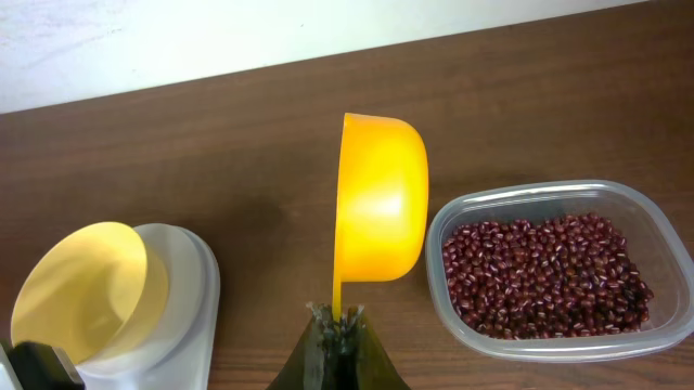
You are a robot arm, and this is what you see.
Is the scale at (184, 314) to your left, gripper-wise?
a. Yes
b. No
a.
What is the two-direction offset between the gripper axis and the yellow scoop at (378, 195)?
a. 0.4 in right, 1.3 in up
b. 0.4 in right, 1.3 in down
a.
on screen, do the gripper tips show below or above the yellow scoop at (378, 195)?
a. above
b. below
b.
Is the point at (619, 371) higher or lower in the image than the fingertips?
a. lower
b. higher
a.
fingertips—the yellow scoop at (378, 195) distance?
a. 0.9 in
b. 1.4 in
b.
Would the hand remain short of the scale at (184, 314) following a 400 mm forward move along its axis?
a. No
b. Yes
a.
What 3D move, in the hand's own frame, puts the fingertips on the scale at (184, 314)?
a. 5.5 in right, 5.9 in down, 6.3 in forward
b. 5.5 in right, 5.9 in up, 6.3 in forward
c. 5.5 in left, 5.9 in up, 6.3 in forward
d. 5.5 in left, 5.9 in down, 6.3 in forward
d.
